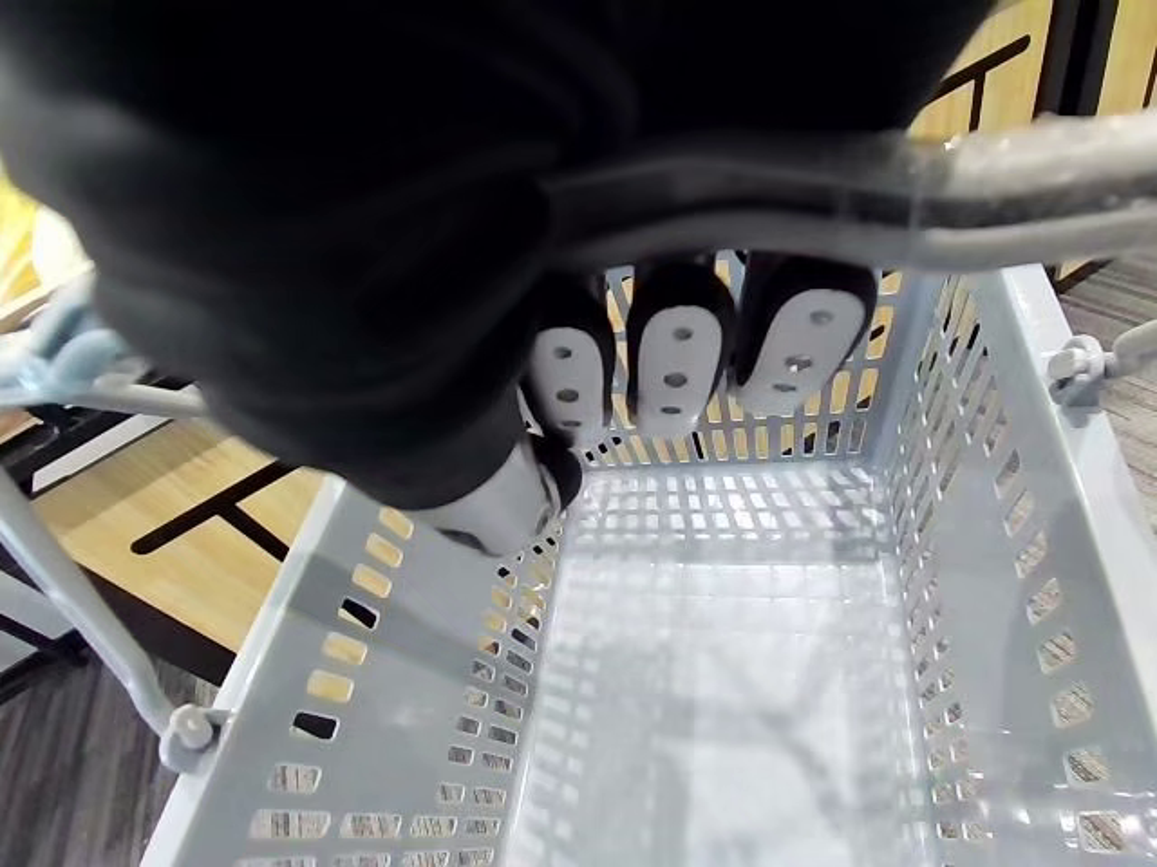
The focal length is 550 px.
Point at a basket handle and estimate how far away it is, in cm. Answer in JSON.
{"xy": [1049, 172], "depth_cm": 5.7}
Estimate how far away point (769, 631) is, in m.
0.324
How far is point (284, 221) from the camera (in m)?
0.045
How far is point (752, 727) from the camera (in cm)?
30.0
